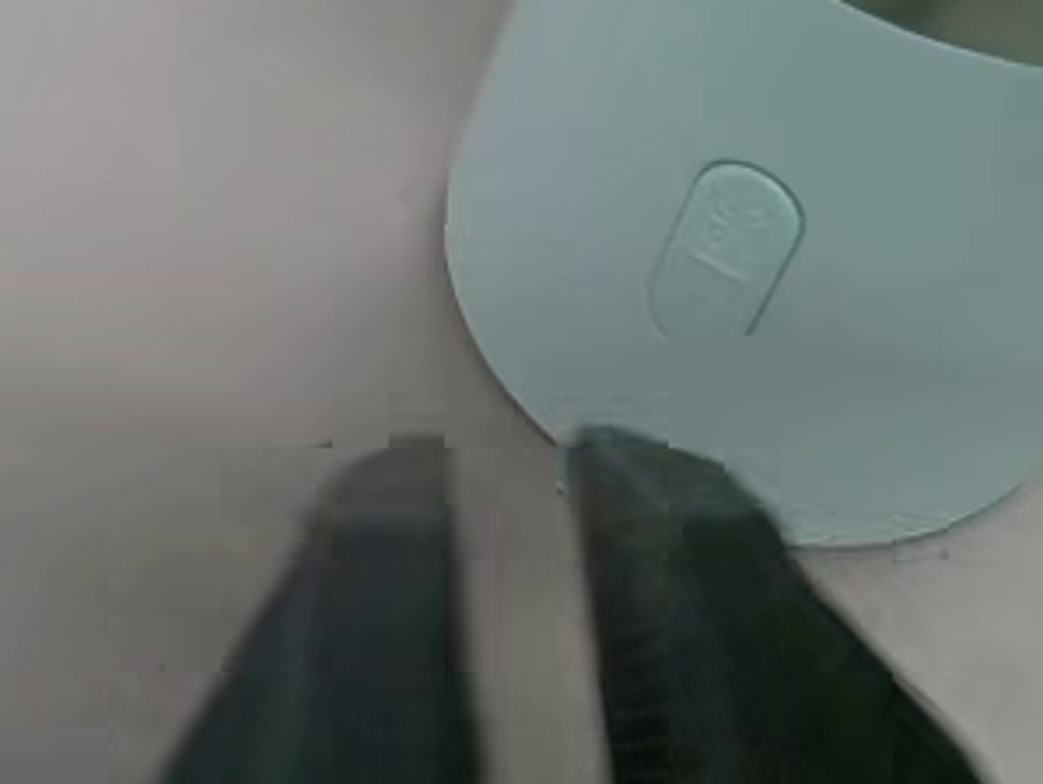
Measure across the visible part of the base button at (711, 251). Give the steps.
True size ~ 1.0 cm
Edge pixels: (669, 232), (778, 282)
Size in the image = sqrt((778 - 669)**2 + (282 - 232)**2) = 120 px
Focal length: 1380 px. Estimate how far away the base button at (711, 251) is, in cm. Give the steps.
Distance from the camera = focal length * true size / size in the image = 1380 * 1.0 / 120 = 11.5 cm
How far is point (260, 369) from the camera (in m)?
0.149
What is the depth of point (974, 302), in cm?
11.9
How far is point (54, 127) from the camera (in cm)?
16.8
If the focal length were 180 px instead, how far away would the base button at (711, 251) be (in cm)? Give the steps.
Distance from the camera = focal length * true size / size in the image = 180 * 1.0 / 120 = 1.5 cm
